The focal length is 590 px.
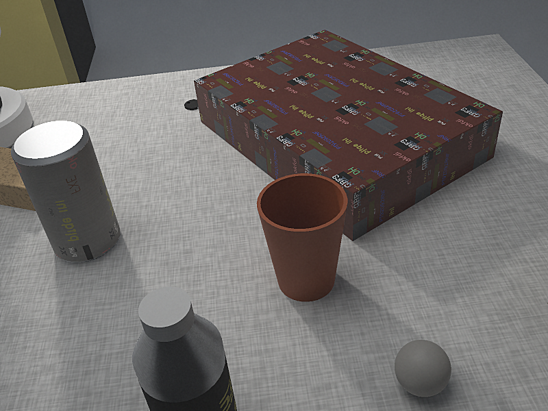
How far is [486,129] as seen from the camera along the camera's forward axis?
23.51 inches

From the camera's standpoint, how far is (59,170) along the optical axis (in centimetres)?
48.8

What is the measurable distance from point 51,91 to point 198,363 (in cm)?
61.7

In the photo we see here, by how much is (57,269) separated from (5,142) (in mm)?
245

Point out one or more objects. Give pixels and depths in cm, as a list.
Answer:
- can [67,190]: 50.2 cm
- cup [303,248]: 44.9 cm
- bottle [180,356]: 33.5 cm
- ball [422,368]: 40.2 cm

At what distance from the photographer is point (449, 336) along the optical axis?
1.521 ft

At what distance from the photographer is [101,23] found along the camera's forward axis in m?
2.73

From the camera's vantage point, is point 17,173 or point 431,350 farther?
point 17,173

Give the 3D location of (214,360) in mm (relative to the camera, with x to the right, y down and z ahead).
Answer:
(-35, 92, 348)

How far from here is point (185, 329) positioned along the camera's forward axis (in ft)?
1.09

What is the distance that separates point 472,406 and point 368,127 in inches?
11.30

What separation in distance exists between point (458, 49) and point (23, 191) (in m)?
0.61

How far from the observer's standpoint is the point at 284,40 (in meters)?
2.44

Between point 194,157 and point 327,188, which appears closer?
point 327,188

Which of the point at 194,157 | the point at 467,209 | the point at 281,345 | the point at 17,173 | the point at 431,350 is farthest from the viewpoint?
the point at 194,157

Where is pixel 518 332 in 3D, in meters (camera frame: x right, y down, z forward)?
(0.193, 0.100, 0.462)

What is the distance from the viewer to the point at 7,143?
717 millimetres

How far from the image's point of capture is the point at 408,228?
1.844 feet
